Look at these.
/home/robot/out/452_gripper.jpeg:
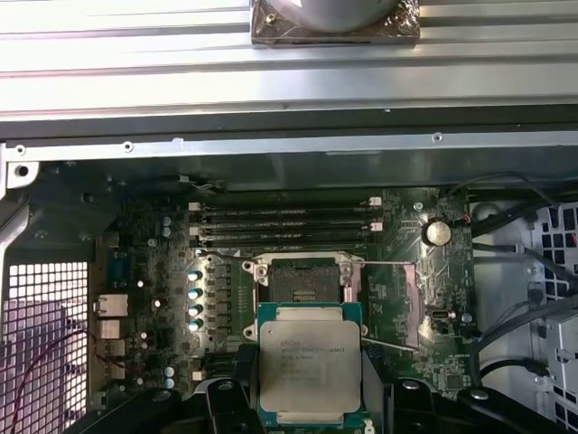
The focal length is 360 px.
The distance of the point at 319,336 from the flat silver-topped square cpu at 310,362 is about 11 mm.
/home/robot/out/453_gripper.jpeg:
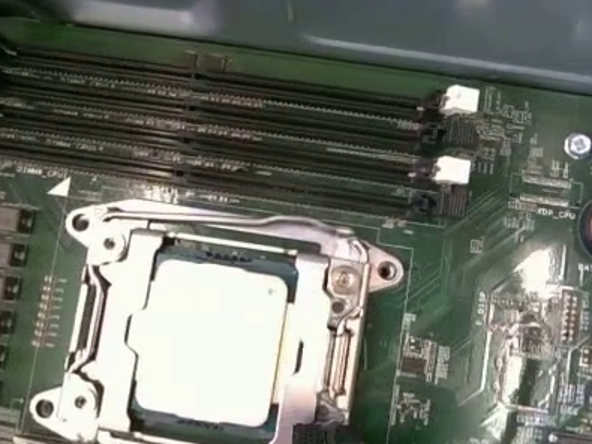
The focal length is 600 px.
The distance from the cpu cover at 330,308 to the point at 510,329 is 54 mm.
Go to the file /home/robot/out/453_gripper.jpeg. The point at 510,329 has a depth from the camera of 175 mm.
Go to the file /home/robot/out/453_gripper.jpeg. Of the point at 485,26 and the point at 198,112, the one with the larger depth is the point at 198,112.
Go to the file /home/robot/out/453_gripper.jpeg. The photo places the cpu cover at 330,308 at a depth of 171 mm.
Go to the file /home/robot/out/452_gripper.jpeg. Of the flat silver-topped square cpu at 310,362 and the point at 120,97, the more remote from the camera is the point at 120,97.
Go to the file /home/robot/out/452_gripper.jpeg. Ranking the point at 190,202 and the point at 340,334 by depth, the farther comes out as the point at 190,202.
